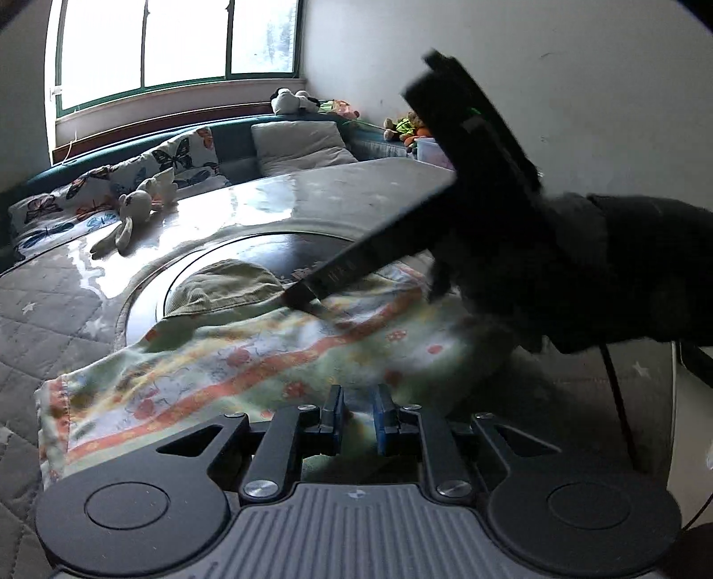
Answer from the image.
How far is pixel <113, 349> from me, looking through this camera?
Answer:
20.7 cm
Verify: pixel <578, 88> has smaller depth from the camera than pixel <499, 458>.
Answer:
nope
Does the shirt at <250, 356> lie beyond 10 cm of the camera?
Answer:
yep
